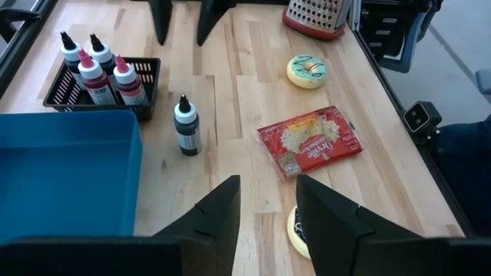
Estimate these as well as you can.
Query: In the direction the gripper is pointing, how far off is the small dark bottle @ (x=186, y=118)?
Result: about 21.5 centimetres
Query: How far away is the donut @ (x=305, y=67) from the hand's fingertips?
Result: about 43.9 centimetres
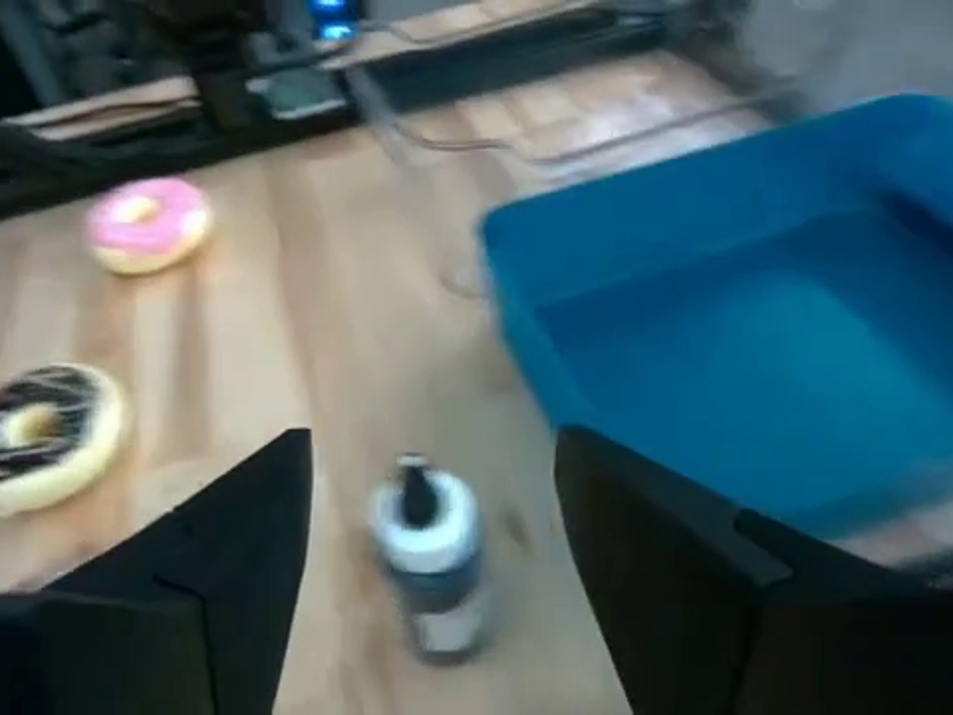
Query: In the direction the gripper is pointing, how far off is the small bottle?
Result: about 5.8 centimetres
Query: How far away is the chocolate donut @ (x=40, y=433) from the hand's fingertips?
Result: about 27.8 centimetres
